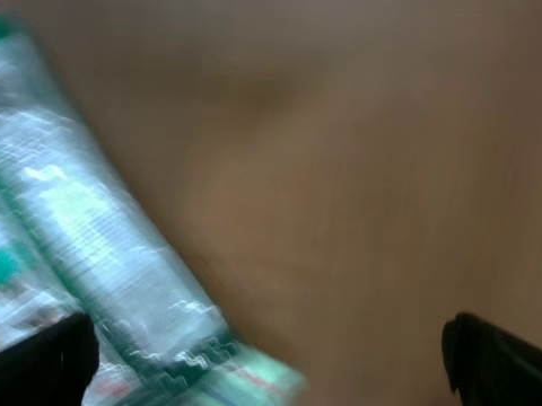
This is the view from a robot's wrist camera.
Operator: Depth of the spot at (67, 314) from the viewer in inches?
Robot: About 10.9 inches.
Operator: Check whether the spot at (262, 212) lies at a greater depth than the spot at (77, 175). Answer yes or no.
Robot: Yes.
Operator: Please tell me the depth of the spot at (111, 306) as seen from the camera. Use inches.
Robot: About 11.1 inches.
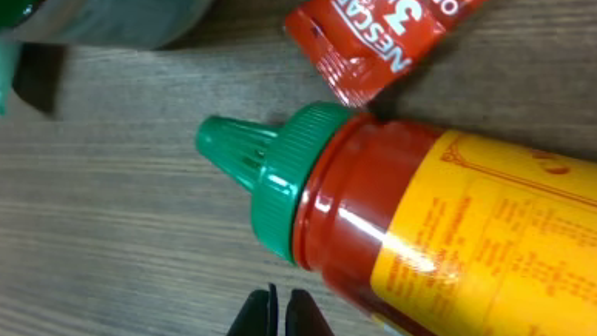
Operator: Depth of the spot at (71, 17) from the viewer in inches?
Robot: About 4.4 inches.
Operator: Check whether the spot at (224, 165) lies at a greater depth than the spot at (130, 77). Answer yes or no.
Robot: No.
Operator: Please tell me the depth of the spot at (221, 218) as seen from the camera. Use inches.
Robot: About 6.6 inches.
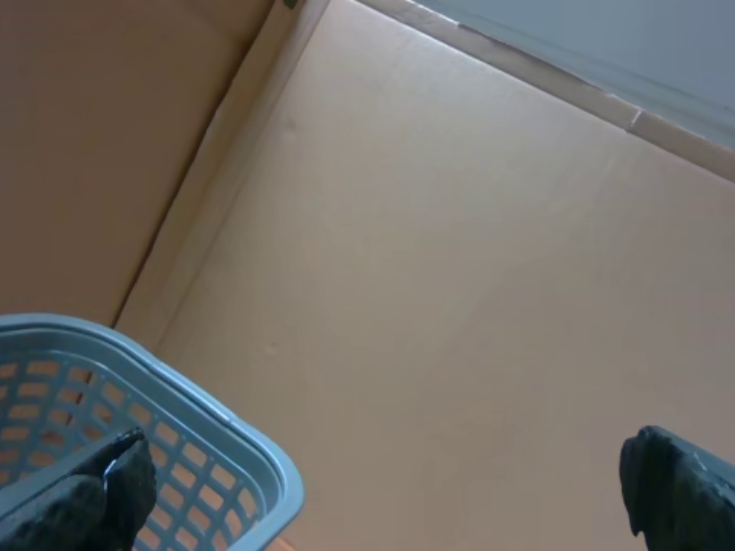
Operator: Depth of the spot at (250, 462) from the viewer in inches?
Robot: About 17.9 inches.
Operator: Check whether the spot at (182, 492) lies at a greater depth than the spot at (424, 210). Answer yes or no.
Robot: No.
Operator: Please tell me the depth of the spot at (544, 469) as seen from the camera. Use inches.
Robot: About 25.7 inches.
